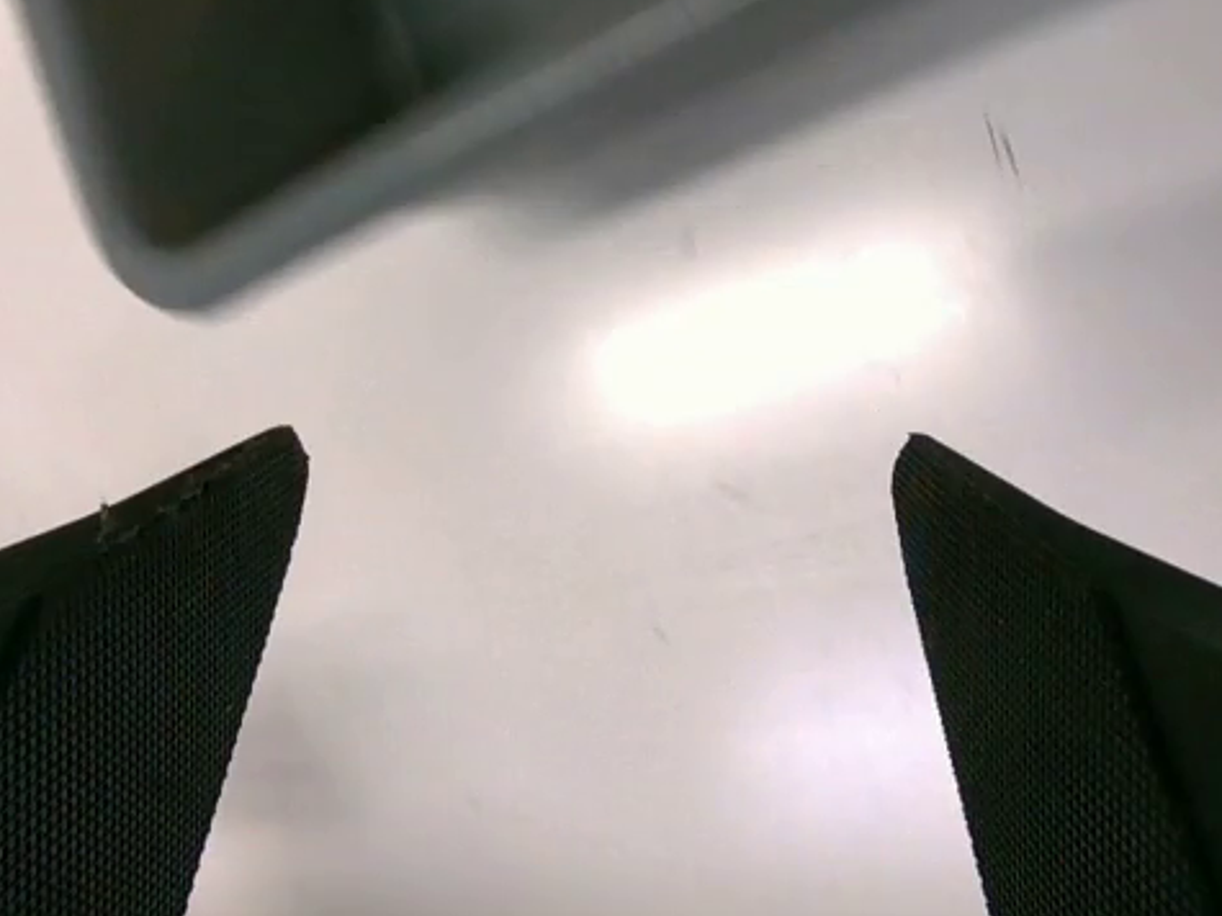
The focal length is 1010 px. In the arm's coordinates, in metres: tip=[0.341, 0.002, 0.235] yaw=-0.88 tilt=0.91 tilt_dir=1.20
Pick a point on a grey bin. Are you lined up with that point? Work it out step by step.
Grey bin: at (279, 60)
Spot straight below the gripper: (970, 317)
Error right in the image: about -0.255 m
Error up in the image: about 0.093 m
Image right, in the arm's axes = (cos(yaw), sin(yaw)) = (cos(-0.88), sin(-0.88)) = (0.637, -0.771)
Image up, in the arm's axes = (-sin(yaw), cos(yaw)) = (0.771, 0.637)
Move = error right * image right + error up * image up = -0.255 * (0.637, -0.771) + 0.093 * (0.771, 0.637) = (-0.091, 0.256) m
New position = tip + move = (0.341, 0.002) + (-0.091, 0.256) = (0.250, 0.258) m
Length of the move = sqrt((-0.091)^2 + 0.256^2) = 0.272 m
Lined up (within 0.02 m)? 0.272 >= 0.02, so no
